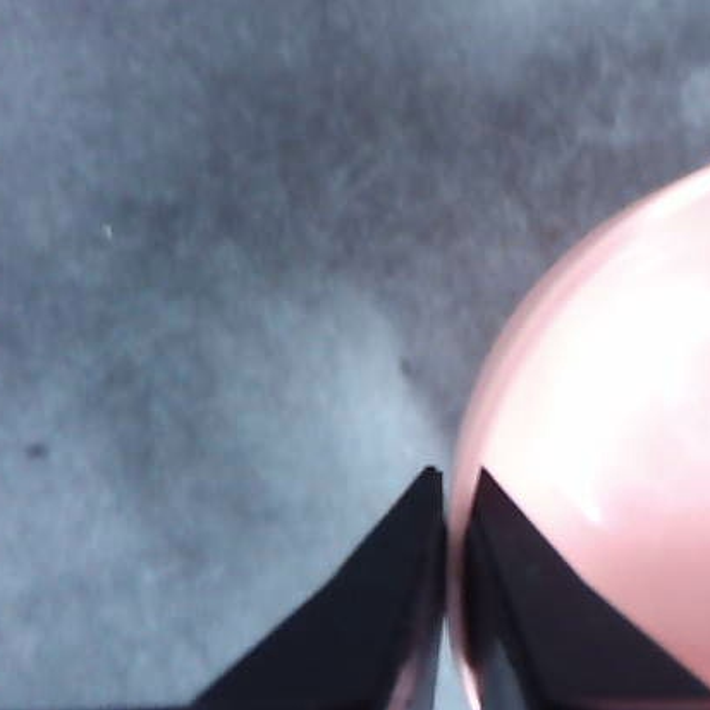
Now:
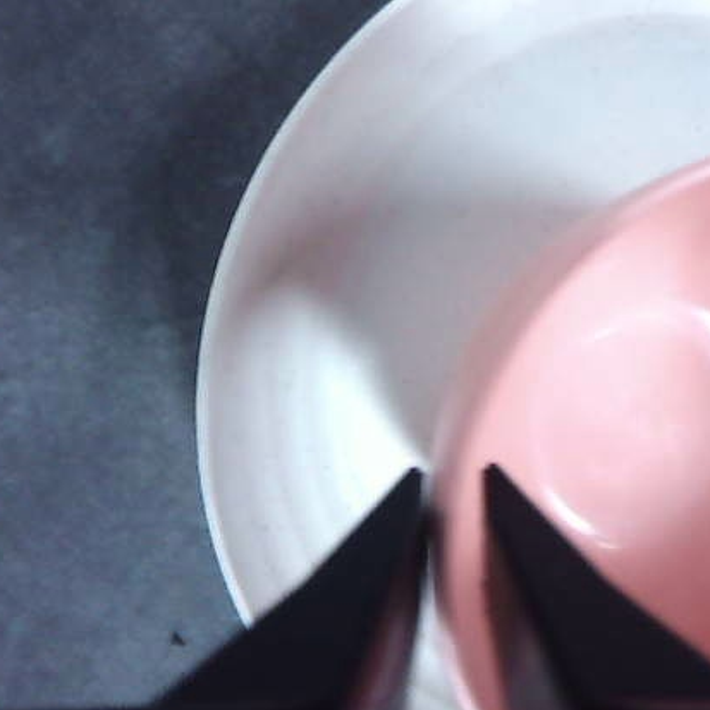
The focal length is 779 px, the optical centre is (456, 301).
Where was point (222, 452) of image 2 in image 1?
out of view
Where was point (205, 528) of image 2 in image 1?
out of view
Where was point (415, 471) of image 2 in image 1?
on the gripper
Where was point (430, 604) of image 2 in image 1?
moved
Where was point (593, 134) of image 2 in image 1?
out of view
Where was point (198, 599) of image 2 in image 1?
out of view
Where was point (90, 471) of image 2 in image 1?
out of view
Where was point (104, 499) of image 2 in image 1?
out of view
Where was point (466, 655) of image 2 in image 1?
moved
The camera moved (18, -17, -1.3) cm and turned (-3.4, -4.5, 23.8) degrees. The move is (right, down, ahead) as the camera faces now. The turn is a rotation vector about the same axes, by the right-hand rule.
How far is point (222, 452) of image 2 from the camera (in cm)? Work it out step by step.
In image 1: out of view, so can't triangulate
Depth by eye ~ 15.3 cm
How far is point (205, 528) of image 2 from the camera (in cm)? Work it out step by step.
In image 1: out of view, so can't triangulate
Depth by eye ~ 17.4 cm
